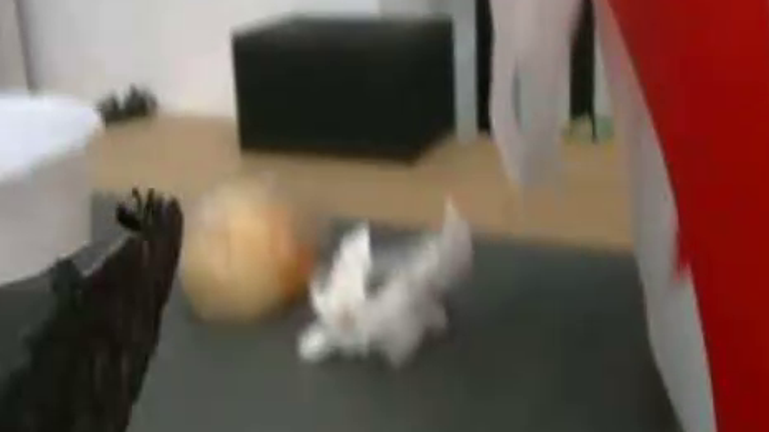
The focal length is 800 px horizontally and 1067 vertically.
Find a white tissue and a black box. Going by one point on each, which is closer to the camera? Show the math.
White tissue: pixel (375, 307), depth ≈ 43.1 cm
Black box: pixel (325, 84), depth ≈ 77.2 cm
Depths: 43.1 < 77.2
Answer: white tissue
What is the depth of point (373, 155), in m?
0.766
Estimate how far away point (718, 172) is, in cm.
21.4
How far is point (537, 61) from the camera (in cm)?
23.6
